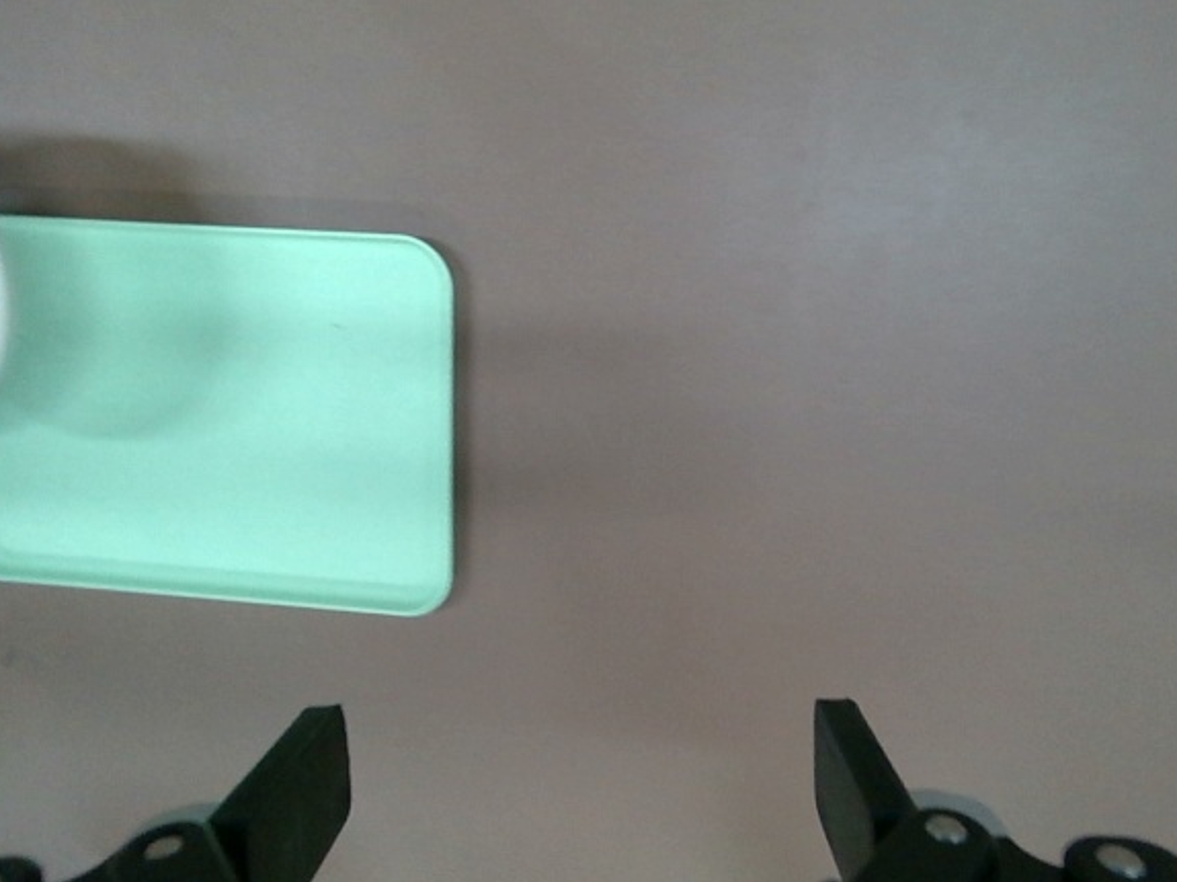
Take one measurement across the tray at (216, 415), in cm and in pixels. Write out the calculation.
True size ≈ 27.1 cm
Opposite edges: (207, 598), (226, 227)
Apparent size = √((226 − 207)² + (598 − 227)²) = 371 px
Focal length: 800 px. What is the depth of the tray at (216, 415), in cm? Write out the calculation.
Depth = focal length × true size / apparent size = 800 × 27.1 / 371 = 58.4 cm
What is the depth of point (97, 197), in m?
0.532
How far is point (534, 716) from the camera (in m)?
0.585
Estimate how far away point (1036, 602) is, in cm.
53.2
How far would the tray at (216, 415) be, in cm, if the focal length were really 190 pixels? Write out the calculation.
Depth = focal length × true size / apparent size = 190 × 27.1 / 371 = 13.9 cm
